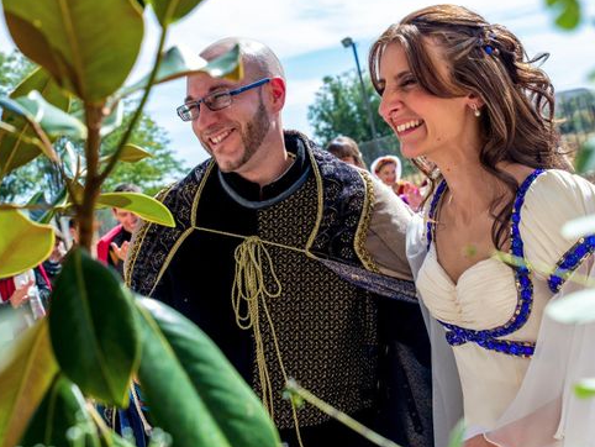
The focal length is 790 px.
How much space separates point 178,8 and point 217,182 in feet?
6.83

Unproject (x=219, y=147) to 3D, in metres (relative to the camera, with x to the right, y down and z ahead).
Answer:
(-0.24, -0.23, 2.43)

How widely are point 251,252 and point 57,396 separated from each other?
1.89m

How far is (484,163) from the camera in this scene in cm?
191

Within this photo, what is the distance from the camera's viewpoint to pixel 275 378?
239 cm

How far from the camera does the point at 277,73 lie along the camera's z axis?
265 centimetres

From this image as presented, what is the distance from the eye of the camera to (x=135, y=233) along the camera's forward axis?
2.56m

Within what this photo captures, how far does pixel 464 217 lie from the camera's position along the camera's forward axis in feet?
6.37

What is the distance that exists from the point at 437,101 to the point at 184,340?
4.80 feet

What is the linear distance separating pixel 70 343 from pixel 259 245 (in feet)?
6.47

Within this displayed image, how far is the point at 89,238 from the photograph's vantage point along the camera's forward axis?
52cm

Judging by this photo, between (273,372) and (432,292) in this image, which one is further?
(273,372)

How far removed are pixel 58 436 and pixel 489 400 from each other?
1.45 meters

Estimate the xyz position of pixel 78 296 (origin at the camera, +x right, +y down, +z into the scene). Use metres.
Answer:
(-0.13, 0.05, 0.49)

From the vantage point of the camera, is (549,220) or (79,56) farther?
(549,220)

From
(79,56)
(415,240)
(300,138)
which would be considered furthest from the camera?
(300,138)

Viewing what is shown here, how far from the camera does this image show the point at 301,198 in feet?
8.14

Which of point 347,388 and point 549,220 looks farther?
point 347,388

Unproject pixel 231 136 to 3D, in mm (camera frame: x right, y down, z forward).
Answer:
(-203, -267, 2431)

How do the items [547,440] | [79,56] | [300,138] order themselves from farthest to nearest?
1. [300,138]
2. [547,440]
3. [79,56]

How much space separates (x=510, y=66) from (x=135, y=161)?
4.59 ft

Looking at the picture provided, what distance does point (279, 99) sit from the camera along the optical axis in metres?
2.62

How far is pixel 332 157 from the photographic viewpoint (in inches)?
101
